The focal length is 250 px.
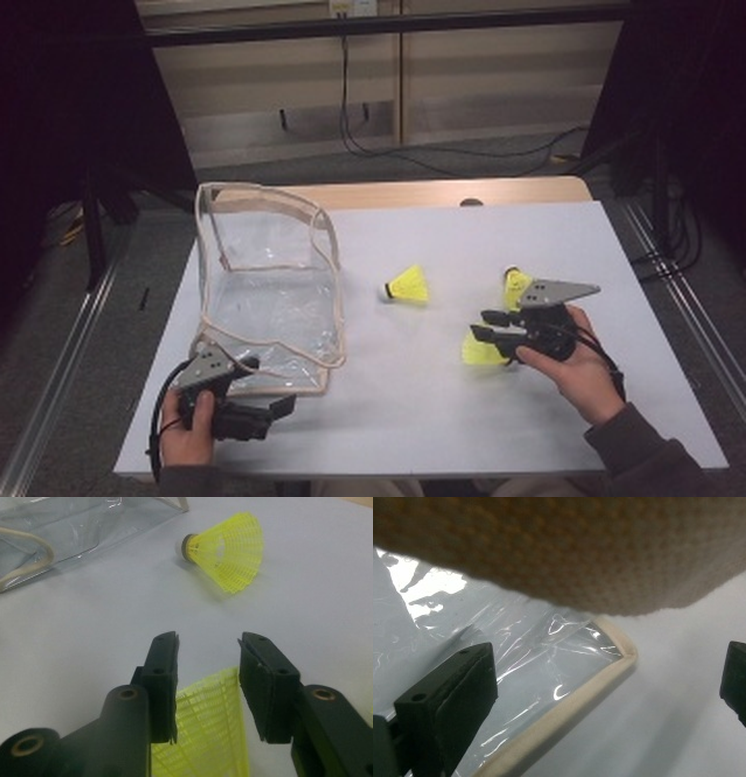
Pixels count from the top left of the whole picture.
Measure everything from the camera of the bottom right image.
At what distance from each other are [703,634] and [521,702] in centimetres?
15.6

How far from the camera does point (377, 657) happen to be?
153 mm

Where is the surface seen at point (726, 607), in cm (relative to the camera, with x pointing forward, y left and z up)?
(22.7, -15.9, 2.8)

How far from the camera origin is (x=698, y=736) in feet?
0.472

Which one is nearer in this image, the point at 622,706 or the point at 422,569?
the point at 622,706

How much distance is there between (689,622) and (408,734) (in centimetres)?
20.9

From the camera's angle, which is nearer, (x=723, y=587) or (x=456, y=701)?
(x=456, y=701)

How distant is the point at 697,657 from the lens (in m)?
0.183

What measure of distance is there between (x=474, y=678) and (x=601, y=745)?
0.085m

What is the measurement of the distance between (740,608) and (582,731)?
0.665 feet

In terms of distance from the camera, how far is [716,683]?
17.0 centimetres

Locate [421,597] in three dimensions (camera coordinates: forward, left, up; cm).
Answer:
(18.4, 9.6, 2.7)

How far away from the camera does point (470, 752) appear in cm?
12.2

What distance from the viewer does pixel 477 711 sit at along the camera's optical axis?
0.084 meters

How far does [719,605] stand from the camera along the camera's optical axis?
0.748 ft

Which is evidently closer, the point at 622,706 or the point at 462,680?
the point at 462,680

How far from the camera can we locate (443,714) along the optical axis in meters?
0.065
